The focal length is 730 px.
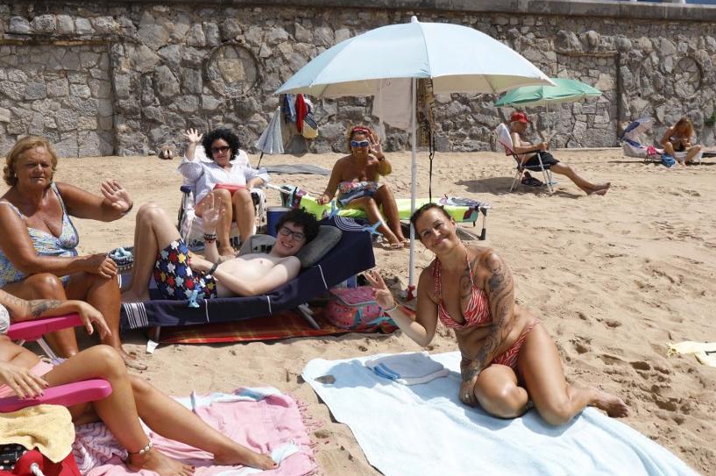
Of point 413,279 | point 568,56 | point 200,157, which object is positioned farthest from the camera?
point 568,56

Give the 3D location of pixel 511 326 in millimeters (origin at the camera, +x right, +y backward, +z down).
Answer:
(763, -3727, 446)

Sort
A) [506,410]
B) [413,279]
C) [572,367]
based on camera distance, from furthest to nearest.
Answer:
[413,279] > [572,367] > [506,410]

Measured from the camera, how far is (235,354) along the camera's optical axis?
4.35m

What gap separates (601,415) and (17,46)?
10.5m

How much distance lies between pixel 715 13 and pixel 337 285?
1462 cm

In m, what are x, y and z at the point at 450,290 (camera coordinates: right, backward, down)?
(0.47, -3.81, 0.27)

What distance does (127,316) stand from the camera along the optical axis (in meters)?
4.39

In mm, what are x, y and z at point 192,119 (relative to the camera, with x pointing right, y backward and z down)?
(-2737, -11984, -1950)

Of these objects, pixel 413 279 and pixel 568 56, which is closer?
pixel 413 279

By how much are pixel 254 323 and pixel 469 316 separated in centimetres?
169

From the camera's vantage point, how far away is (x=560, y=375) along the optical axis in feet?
11.9

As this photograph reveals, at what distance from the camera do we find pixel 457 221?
751 cm

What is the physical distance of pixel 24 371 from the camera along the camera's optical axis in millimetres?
2545

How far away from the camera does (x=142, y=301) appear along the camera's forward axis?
4478mm

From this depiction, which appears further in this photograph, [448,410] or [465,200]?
[465,200]

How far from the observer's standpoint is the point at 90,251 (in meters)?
6.49

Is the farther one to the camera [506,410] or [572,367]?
[572,367]

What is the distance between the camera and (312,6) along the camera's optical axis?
12.7m

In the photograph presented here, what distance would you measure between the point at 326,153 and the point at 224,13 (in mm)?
2860

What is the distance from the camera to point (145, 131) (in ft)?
38.7

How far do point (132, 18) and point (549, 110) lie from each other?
8148mm

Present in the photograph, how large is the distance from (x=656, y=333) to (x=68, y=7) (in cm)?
986
